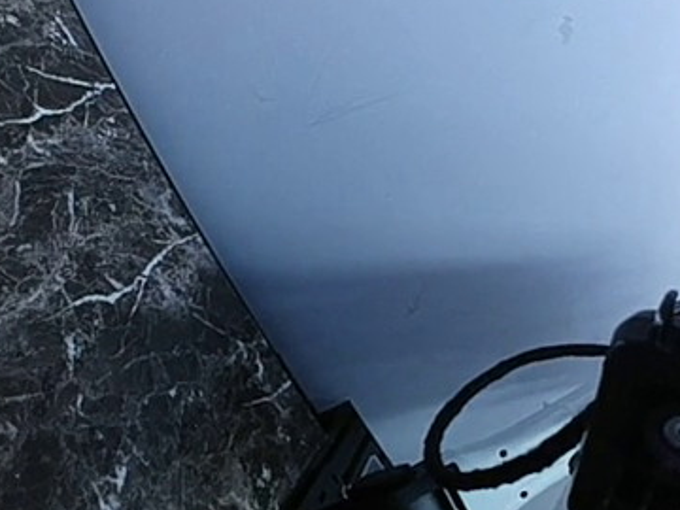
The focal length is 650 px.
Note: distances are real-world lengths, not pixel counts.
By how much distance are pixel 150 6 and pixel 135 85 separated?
9.0 cm

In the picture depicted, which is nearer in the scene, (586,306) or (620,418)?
(620,418)

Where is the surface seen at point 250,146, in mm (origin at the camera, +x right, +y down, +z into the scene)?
(-94, -113, 668)

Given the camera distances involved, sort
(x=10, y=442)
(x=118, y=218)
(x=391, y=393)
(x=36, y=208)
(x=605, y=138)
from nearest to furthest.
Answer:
1. (x=10, y=442)
2. (x=36, y=208)
3. (x=118, y=218)
4. (x=605, y=138)
5. (x=391, y=393)

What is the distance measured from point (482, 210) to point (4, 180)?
0.423m

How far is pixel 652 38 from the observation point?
1.739 ft

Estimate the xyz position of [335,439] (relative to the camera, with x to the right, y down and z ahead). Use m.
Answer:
(-0.006, 0.185, 0.637)

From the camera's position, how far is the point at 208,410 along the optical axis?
499mm

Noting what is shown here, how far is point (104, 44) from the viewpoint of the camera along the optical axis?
697 mm

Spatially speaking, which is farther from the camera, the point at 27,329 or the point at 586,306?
the point at 586,306

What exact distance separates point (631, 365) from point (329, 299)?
1.892ft

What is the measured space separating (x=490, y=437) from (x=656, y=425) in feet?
1.895

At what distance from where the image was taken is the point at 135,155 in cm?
58.9

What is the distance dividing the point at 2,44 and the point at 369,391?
1.647 feet

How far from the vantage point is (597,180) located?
57.4 centimetres

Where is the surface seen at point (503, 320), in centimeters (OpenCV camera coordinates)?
(16.3, 6.4, 63.0)

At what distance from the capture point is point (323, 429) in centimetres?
65.3

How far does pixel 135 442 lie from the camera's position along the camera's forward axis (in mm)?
417

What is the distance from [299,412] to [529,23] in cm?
42.9

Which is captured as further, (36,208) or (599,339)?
(599,339)

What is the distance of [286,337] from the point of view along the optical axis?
0.700m

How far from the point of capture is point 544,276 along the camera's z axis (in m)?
0.609

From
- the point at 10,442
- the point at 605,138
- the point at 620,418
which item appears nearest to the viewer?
the point at 620,418
